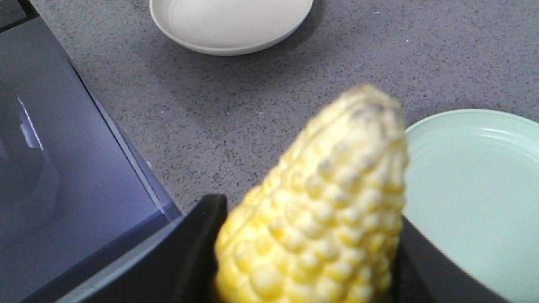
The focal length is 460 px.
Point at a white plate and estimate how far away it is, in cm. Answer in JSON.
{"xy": [228, 0], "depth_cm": 57.9}
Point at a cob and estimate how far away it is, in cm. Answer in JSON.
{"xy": [307, 246], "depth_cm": 7.7}
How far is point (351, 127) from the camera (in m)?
0.08
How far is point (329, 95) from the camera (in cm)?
48.3
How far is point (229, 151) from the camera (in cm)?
44.2
